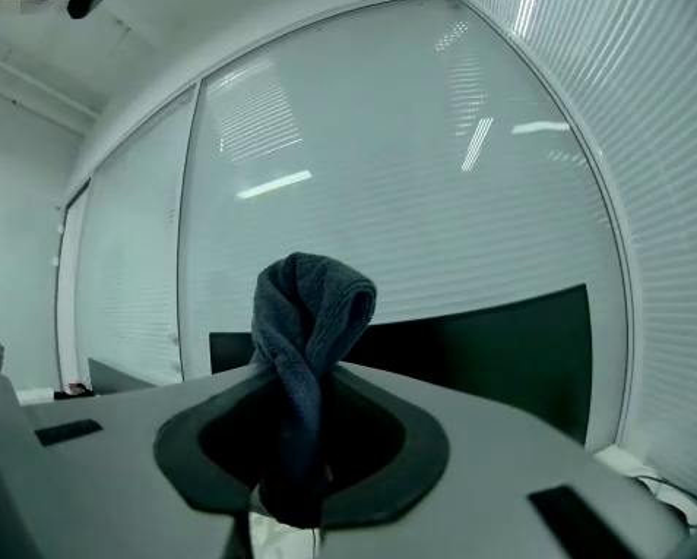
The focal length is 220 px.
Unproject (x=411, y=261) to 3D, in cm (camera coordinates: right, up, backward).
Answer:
(13.9, 3.8, -48.8)

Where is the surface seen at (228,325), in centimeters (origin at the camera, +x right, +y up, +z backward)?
(-33.2, -13.8, -56.2)

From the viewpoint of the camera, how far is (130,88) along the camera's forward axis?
915 millimetres

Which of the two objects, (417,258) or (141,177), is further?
(141,177)

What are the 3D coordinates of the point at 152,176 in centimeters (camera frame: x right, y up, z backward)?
(-89.0, 46.2, -69.6)

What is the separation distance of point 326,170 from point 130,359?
107.5 cm

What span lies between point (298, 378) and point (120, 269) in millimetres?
1194

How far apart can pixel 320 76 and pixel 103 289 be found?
56.40 inches

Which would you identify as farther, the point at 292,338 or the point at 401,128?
the point at 401,128

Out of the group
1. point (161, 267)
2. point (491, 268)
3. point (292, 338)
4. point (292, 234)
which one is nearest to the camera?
point (292, 338)

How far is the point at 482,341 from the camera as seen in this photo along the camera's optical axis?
0.929 feet

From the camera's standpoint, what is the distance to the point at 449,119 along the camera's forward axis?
1.577 feet

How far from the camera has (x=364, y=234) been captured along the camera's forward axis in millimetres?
510

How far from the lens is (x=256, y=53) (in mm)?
636

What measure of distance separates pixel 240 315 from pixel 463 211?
0.62 metres

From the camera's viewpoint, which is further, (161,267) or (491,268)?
(161,267)

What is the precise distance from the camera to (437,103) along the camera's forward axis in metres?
0.49

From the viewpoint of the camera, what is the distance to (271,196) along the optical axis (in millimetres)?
563

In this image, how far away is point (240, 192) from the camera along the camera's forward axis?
0.58 meters

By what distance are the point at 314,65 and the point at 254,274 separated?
76.8 centimetres

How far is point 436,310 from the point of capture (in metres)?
0.47

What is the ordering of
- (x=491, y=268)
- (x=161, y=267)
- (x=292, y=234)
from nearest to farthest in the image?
(x=491, y=268), (x=292, y=234), (x=161, y=267)

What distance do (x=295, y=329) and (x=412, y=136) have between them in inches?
23.14
